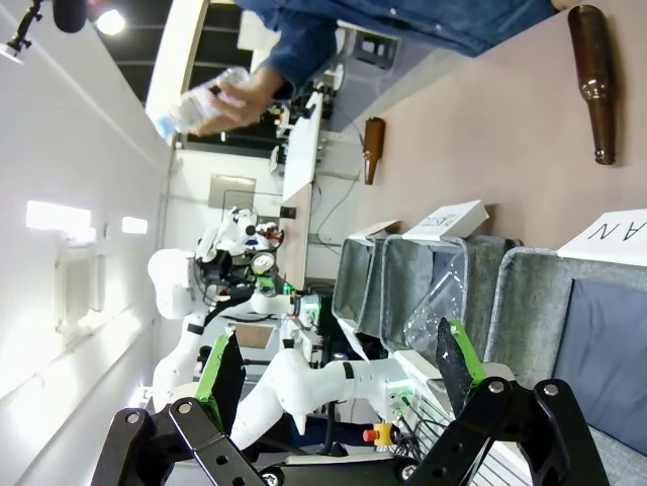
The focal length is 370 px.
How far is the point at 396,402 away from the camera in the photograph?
0.910m

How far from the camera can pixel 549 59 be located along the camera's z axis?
39.1 cm

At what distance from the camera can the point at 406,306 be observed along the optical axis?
0.701 m

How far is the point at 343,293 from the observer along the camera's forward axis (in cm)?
97.7

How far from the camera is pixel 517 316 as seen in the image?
388 mm

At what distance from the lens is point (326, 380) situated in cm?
90.7

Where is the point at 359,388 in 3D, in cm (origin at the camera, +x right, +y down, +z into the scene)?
(11.3, 35.5, 92.6)

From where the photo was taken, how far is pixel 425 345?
2.109ft

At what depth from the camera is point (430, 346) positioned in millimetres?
632

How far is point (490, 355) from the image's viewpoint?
0.388m

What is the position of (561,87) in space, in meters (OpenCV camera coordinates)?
(0.329, -0.223, 0.381)
